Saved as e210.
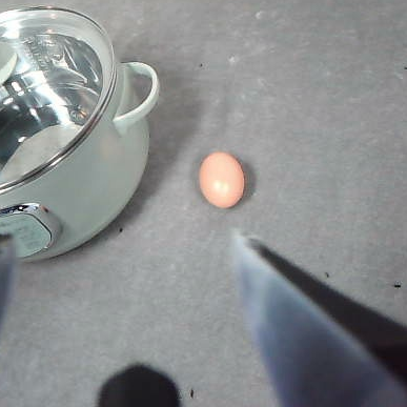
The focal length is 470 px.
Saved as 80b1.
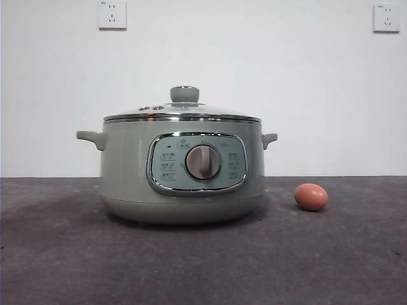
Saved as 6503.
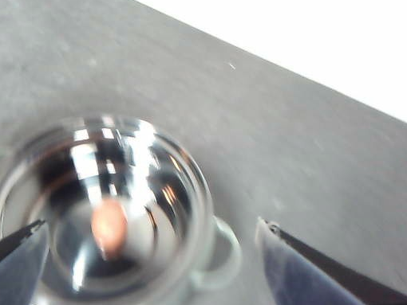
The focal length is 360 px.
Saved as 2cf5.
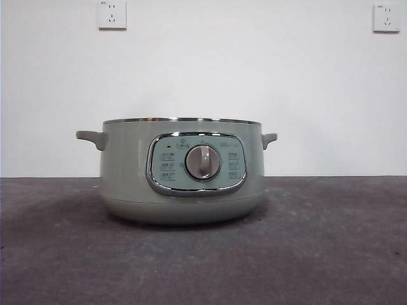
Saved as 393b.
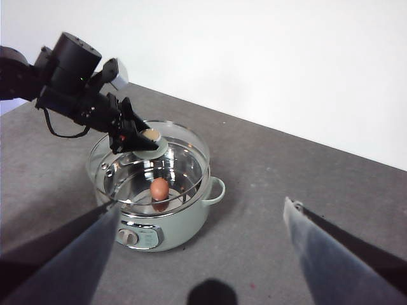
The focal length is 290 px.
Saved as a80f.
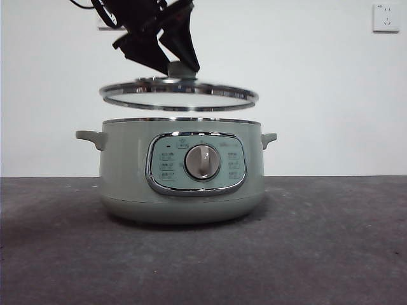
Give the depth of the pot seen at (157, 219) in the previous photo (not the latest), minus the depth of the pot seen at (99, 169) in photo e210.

10.4 cm

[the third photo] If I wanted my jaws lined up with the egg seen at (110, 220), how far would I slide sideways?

5.4 cm to the left

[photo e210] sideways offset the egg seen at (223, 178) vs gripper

8.5 cm to the right

